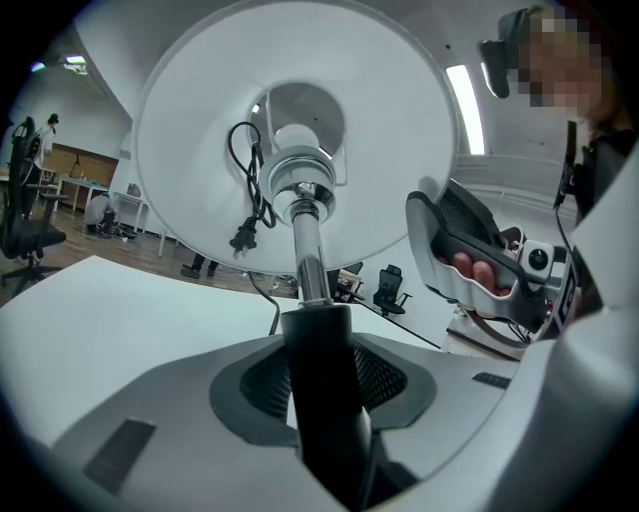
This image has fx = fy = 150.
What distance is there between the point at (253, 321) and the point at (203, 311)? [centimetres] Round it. around 10 centimetres
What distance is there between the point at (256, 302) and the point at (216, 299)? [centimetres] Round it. around 10 centimetres
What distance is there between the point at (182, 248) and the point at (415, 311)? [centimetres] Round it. around 509 centimetres
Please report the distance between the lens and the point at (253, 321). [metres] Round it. around 0.27 metres
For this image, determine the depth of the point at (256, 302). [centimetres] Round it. around 36 centimetres
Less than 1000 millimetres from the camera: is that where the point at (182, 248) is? no
